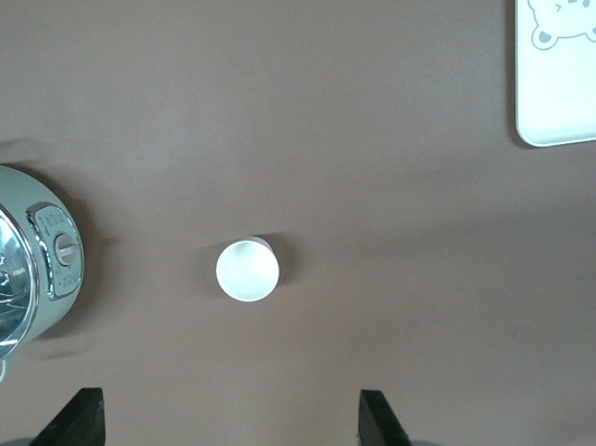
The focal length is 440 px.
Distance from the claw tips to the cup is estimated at 39 centimeters.
